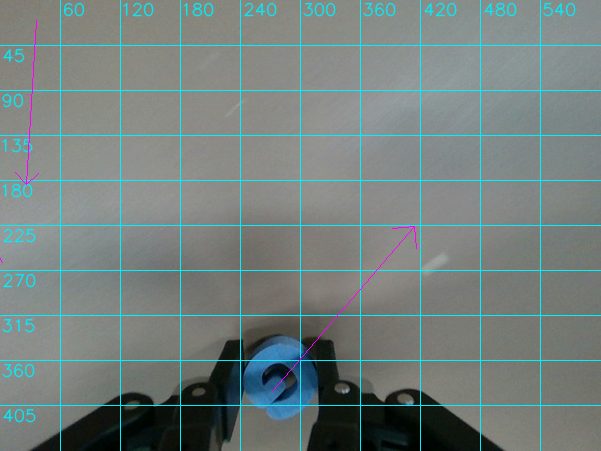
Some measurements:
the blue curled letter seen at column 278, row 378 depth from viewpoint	14.5 cm
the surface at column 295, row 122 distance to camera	15.4 cm
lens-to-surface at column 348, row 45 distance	15.1 cm
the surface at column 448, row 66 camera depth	15.1 cm
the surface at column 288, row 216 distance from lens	15.8 cm
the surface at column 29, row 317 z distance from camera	16.3 cm
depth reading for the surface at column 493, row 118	15.3 cm
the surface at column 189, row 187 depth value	15.7 cm
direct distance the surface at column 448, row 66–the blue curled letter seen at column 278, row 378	14.6 cm
